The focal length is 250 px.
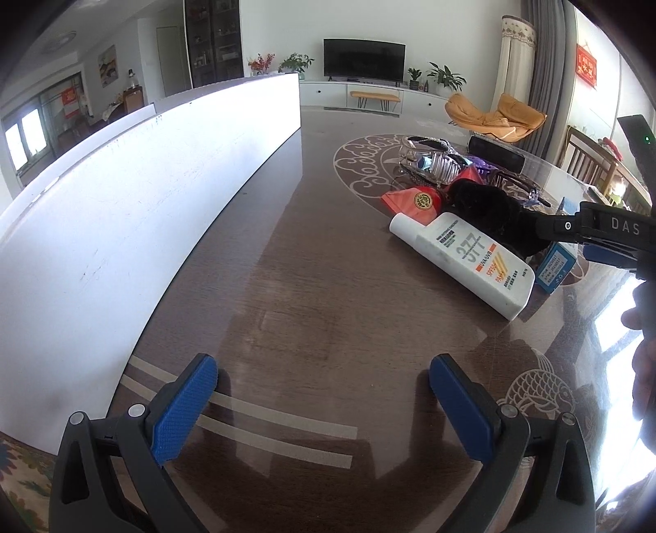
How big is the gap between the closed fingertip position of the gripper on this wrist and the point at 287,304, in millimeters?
32

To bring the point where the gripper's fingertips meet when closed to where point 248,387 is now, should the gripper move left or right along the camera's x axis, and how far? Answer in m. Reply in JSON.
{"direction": "left", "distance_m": 0.034}

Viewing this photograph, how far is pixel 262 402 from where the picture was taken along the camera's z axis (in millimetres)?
104

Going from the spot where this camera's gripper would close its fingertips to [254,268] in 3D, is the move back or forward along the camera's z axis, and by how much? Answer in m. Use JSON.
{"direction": "forward", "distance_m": 0.025}

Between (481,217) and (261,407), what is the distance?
183 mm

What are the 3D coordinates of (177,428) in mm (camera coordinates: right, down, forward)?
(-50, 49, 66)

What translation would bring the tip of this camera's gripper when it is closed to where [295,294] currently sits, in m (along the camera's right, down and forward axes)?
(-0.015, -0.030, 0.013)

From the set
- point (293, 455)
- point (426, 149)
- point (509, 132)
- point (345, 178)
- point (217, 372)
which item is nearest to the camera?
point (293, 455)

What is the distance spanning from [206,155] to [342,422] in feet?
0.62

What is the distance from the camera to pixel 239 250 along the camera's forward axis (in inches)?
6.57

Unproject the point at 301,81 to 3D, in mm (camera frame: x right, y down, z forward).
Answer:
(-229, -2241, 2116)

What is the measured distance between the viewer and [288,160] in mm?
265

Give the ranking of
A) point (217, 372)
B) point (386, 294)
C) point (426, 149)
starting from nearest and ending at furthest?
point (217, 372), point (386, 294), point (426, 149)

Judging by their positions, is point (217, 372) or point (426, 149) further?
point (426, 149)

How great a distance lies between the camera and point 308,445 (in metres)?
0.09

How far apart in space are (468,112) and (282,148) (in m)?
2.12

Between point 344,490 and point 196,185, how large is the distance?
0.648ft

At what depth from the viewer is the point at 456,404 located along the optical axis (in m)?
0.08

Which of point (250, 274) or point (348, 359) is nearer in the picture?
point (348, 359)

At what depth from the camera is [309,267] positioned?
15.6 cm

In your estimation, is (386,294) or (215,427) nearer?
(215,427)

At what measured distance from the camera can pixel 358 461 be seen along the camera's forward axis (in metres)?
0.09

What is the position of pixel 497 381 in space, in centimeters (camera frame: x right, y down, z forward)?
(9.4, 5.2, 10.4)

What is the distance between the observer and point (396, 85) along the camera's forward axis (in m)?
2.05

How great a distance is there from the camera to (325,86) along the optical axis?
2.10 metres

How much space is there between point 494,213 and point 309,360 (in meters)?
0.16

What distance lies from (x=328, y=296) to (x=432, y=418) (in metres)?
0.09
